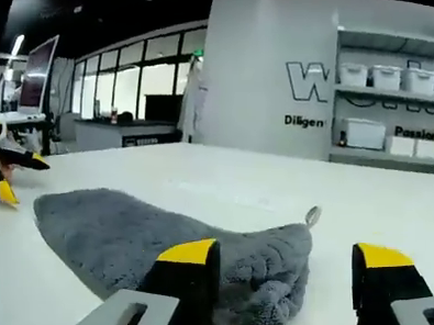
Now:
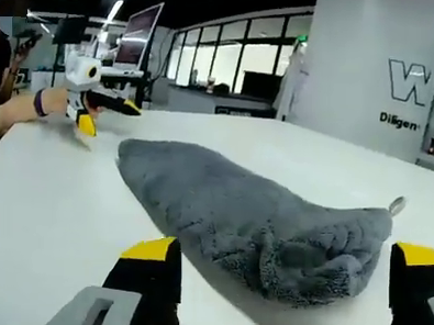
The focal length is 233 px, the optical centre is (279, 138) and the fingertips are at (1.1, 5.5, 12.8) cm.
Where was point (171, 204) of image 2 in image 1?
[95, 263]
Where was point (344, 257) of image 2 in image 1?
[269, 285]
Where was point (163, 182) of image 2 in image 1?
[82, 240]
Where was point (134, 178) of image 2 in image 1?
[55, 239]
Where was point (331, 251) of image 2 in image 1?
[254, 282]
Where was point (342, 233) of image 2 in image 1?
[260, 262]
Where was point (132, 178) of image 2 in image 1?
[53, 239]
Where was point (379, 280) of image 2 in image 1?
[315, 294]
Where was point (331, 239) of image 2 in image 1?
[250, 271]
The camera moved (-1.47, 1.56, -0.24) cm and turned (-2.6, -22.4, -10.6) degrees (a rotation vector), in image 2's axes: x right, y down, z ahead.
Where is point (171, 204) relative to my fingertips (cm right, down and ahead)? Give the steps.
In image 1: (95, 263)
Lens distortion: too large to triangulate
Depth by eye: about 20.7 cm
Right of the camera: about -10.7 cm
Down from the camera: about 6.5 cm
From the fingertips = (right, down, depth) - fingertips = (-10.7, 6.5, 20.7) - (1.1, 5.5, 12.8) = (-11.8, 1.0, 7.9) cm
Is that point where the fingertips would close? no
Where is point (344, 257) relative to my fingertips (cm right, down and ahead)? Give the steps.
In image 1: (269, 285)
Lens distortion: too large to triangulate
Depth by eye: about 14.4 cm
Right of the camera: about 4.6 cm
Down from the camera: about 8.3 cm
From the fingertips = (right, down, depth) - fingertips = (4.6, 8.3, 14.4) - (1.1, 5.5, 12.8) = (3.5, 2.8, 1.6) cm
Is that point where the fingertips would close? no
